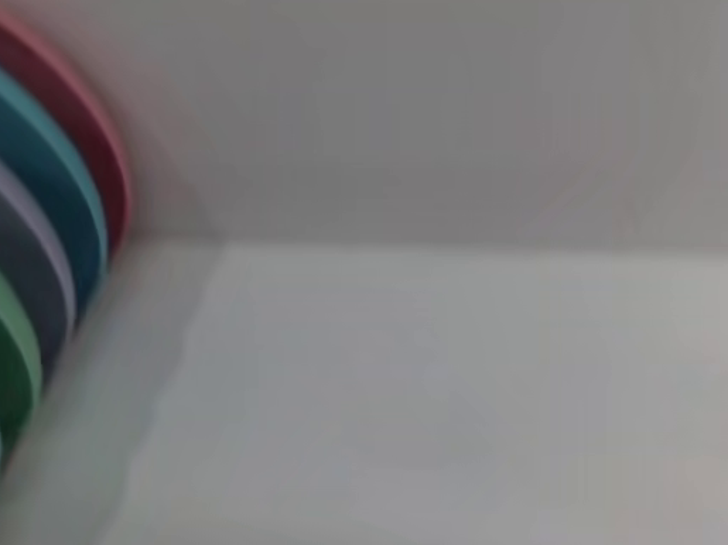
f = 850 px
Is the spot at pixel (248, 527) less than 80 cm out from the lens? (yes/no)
Yes
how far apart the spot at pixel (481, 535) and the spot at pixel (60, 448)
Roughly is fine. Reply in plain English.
The spot at pixel (60, 448) lies at a distance from the spot at pixel (481, 535) of about 21 cm.
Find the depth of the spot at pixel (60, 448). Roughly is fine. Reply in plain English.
The photo places the spot at pixel (60, 448) at a depth of 43 cm.
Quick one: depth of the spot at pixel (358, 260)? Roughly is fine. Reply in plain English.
The camera's distance to the spot at pixel (358, 260) comes out to 49 cm.
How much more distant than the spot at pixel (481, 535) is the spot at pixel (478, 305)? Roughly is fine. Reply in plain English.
With the spot at pixel (481, 535) set to zero depth, the spot at pixel (478, 305) sits at 9 cm.
